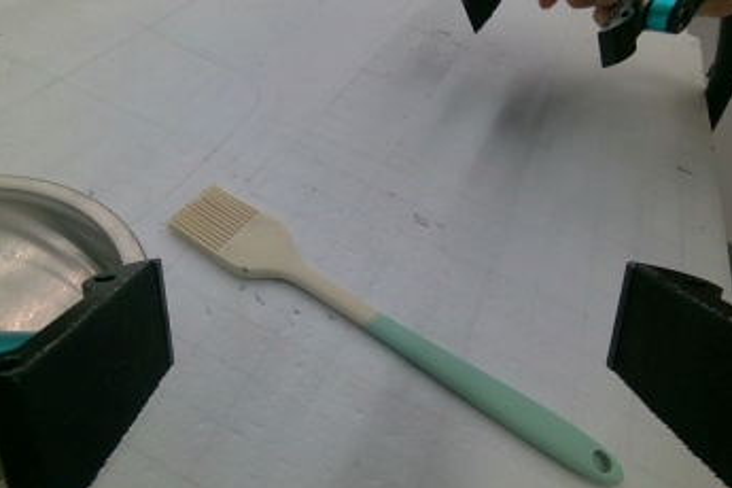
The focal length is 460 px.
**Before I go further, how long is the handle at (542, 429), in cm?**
10.5 cm

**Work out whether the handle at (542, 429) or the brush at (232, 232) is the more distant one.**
The brush

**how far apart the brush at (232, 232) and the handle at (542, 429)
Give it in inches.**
5.7 in

